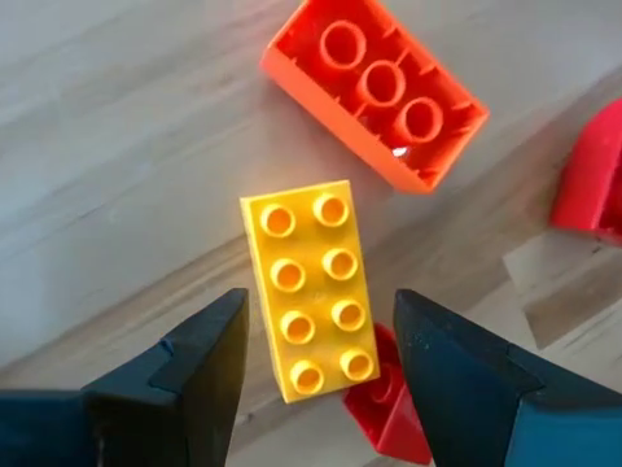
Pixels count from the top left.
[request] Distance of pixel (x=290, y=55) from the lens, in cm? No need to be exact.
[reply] Maybe 12 cm.
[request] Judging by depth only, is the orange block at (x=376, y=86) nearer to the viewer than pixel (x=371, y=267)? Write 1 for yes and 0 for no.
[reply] 1
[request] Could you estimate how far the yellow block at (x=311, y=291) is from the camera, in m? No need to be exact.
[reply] Roughly 0.12 m.
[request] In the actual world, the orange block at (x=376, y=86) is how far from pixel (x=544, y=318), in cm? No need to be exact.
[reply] Straight line: 12 cm.
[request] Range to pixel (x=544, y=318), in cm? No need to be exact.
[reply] About 17 cm.
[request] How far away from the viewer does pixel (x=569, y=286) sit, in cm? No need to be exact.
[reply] I'd estimate 18 cm.
